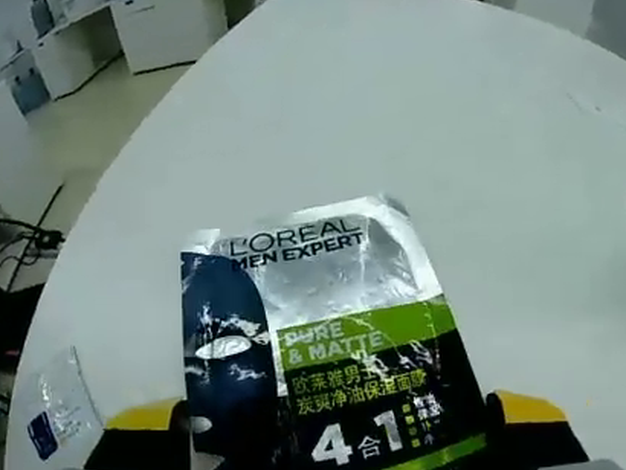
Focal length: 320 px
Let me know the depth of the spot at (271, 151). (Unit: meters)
Roughly 0.202 meters.
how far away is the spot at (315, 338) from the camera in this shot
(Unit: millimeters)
I'd estimate 125 millimeters.
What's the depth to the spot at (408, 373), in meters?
Roughly 0.113 meters.
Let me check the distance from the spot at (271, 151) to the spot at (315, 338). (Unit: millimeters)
125 millimeters or so.
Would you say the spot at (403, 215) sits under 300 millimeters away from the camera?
yes
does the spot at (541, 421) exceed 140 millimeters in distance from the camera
no
